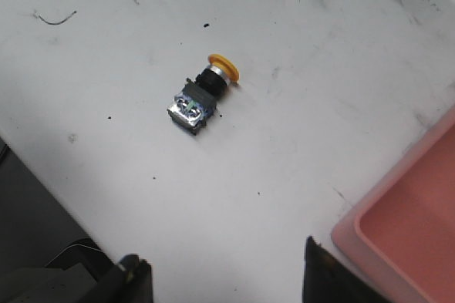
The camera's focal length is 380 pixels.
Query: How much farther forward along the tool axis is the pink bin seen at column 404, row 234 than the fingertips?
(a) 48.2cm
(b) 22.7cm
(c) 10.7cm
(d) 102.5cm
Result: (b) 22.7cm
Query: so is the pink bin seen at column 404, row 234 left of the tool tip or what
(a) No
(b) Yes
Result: (a) No
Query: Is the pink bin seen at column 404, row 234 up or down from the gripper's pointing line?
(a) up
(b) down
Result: (b) down
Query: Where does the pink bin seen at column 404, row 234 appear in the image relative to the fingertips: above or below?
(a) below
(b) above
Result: (b) above
